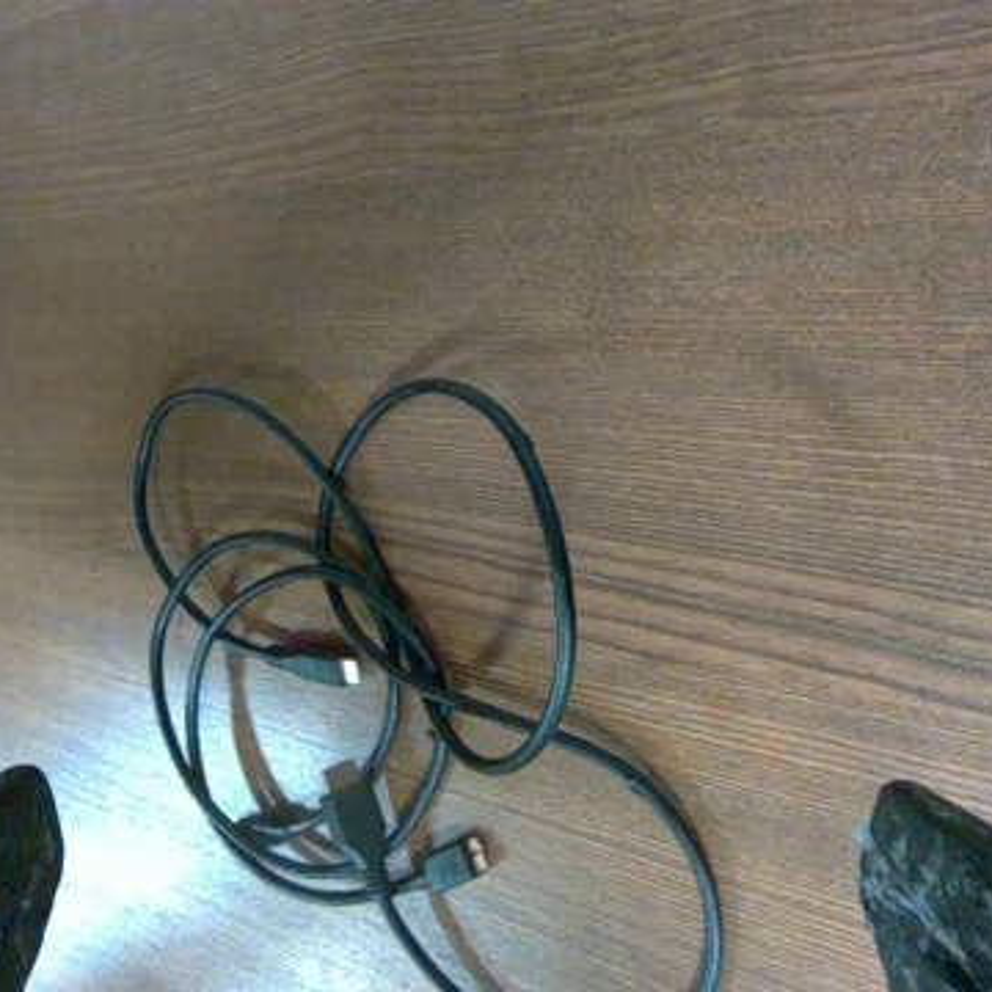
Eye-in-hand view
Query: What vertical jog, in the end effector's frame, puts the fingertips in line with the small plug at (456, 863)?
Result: down by 19.2 centimetres
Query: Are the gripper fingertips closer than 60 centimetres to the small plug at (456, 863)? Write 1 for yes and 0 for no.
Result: 1
